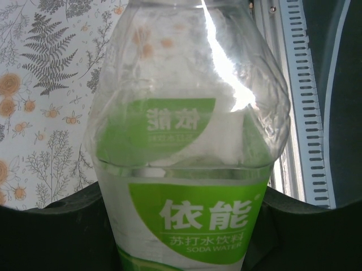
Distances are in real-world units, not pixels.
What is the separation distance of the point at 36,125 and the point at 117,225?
0.347 metres

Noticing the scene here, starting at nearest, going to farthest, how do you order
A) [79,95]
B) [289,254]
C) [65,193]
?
[289,254] → [65,193] → [79,95]

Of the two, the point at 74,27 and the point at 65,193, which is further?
the point at 74,27

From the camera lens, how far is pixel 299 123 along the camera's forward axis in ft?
1.090

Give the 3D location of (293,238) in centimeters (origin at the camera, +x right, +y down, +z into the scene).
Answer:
(3.2, 2.9, 6.2)

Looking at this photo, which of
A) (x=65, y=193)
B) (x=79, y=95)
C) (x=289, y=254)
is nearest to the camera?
(x=289, y=254)

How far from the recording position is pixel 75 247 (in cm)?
6.5

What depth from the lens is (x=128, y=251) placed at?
8.3cm

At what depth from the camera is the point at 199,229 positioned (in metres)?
0.075

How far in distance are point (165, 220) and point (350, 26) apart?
447 mm

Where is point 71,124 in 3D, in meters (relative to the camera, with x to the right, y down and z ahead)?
(-0.171, -0.019, 0.352)

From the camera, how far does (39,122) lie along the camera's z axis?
0.356m

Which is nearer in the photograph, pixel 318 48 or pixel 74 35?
pixel 318 48

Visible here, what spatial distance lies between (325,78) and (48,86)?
0.446 meters

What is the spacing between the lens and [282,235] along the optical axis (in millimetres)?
67

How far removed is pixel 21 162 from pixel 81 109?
12.5cm

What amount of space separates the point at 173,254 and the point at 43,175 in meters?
0.335

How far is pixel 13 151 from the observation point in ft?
1.148

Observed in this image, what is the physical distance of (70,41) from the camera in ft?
1.240

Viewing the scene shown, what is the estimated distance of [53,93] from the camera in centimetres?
36.3

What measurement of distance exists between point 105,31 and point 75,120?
0.163 meters

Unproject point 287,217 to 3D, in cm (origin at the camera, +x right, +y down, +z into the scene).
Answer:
(3.1, 2.4, 6.3)

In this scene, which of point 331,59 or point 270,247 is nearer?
point 270,247
